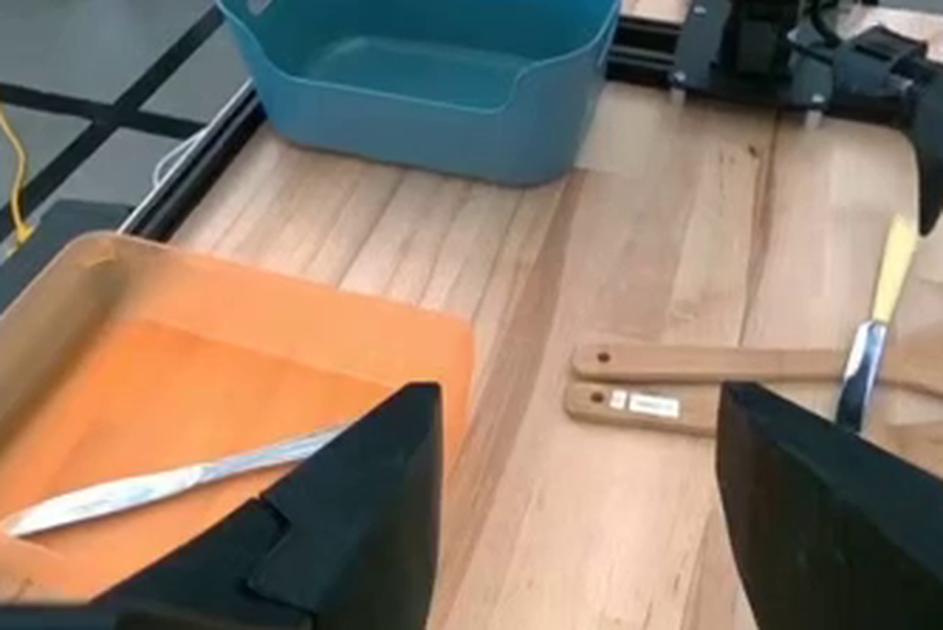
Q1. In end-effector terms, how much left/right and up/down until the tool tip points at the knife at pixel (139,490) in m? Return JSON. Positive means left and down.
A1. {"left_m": 0.204, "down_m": 0.220}

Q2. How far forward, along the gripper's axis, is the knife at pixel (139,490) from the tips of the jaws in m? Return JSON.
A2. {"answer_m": 0.319}

